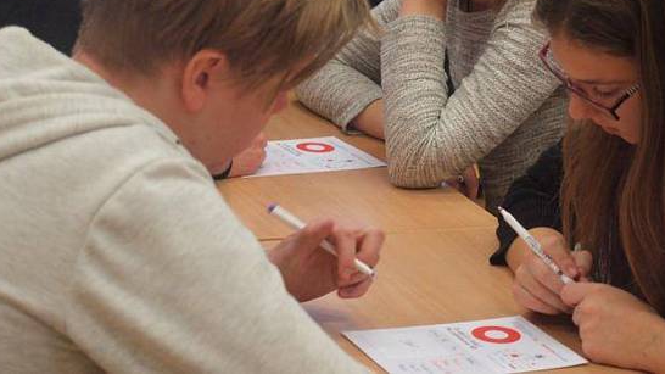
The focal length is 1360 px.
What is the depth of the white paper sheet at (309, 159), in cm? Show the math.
Edges: (250, 175), (384, 165)
Real span ≈ 24.7 cm
Span in the image = √((384 − 250)² + (175 − 165)²) = 134 px
Distance from the camera = focal length × real span / span in the image = 1360 × 24.7 / 134 = 250.7 cm
